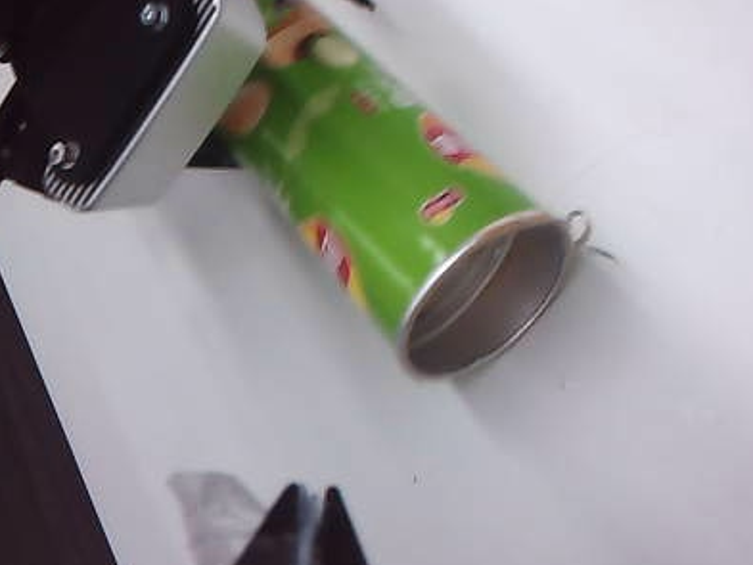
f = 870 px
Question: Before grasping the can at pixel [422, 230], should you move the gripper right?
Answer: Yes

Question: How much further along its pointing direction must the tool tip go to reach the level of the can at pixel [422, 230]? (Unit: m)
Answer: Approximately 0.152 m.

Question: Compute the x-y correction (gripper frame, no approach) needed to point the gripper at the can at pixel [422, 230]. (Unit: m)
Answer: Right: 0.015 m, down: 0.074 m.

